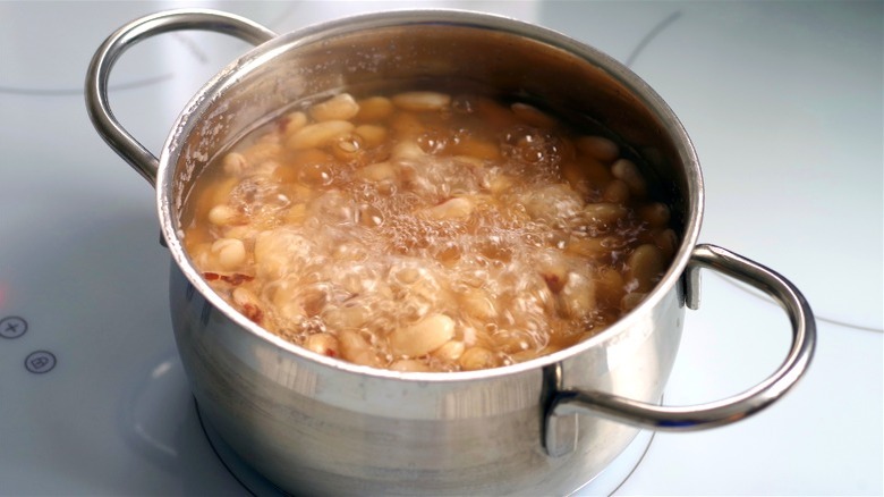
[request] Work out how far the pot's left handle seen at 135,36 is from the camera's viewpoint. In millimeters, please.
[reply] Close to 506mm.
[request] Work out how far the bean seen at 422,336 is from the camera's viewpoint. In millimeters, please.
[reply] Close to 454mm.
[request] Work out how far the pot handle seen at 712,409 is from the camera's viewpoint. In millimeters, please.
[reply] Close to 409mm.
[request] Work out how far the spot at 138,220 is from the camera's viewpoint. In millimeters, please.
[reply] Close to 557mm.
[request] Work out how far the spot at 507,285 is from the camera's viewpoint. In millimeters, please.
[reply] Close to 487mm.
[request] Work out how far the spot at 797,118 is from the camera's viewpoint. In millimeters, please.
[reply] Close to 629mm.
